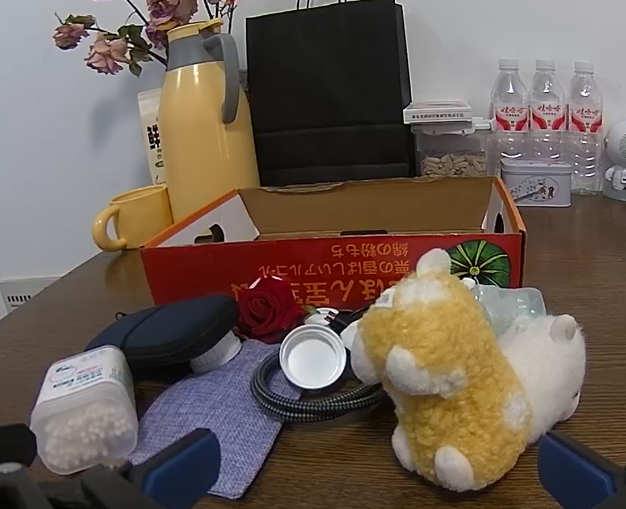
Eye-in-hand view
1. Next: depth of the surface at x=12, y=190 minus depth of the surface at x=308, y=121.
The surface at x=12, y=190 is farther by 39.7 centimetres.
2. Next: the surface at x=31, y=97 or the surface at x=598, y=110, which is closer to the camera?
The surface at x=598, y=110 is nearer the lens.
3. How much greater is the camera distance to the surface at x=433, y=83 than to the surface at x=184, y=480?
Close to 68.4 centimetres.
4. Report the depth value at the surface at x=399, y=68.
It's roughly 68.9 centimetres from the lens.
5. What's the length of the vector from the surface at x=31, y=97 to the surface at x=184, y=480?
They're about 126.2 centimetres apart.
